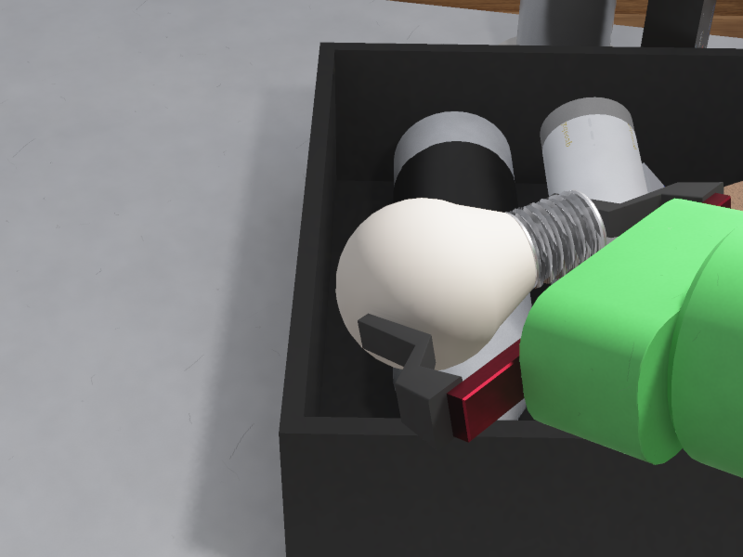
Work out whether the bulb at (461,265) or pixel (20,322) is the more distant one.
A: pixel (20,322) B: the bulb at (461,265)
A
Find the real distance, not the image one, between the bulb at (461,265) and pixel (595,485).
A: 0.181 m B: 0.299 m C: 0.820 m D: 0.495 m
B
What depth would a depth sensor at the camera report for pixel (605,189)?
A: 4.202 m B: 1.278 m C: 0.705 m D: 2.318 m
C
